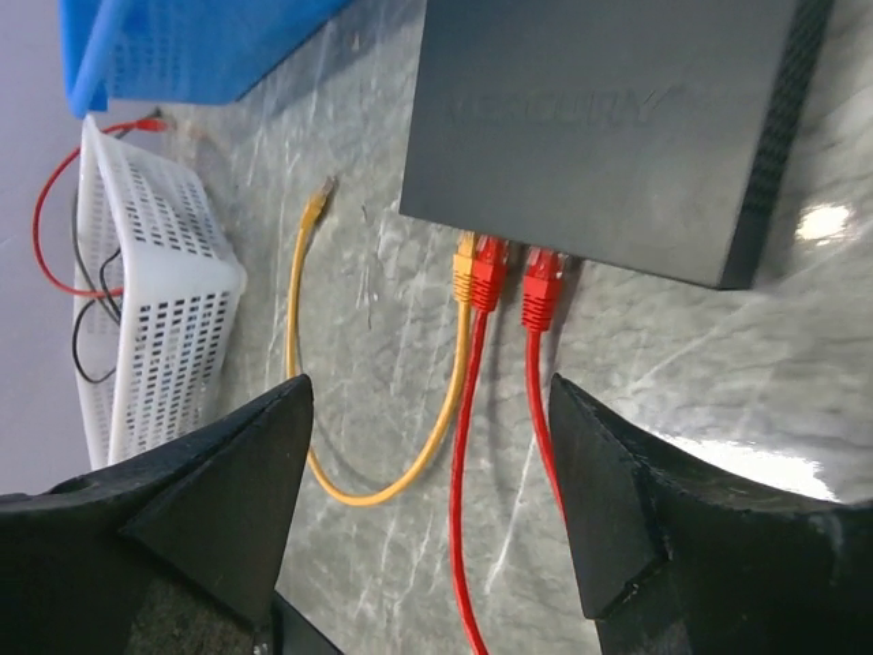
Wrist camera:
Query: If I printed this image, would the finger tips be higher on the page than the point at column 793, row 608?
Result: Yes.
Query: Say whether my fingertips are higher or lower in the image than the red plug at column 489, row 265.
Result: Lower.
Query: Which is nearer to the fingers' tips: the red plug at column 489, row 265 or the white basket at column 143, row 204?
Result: The red plug.
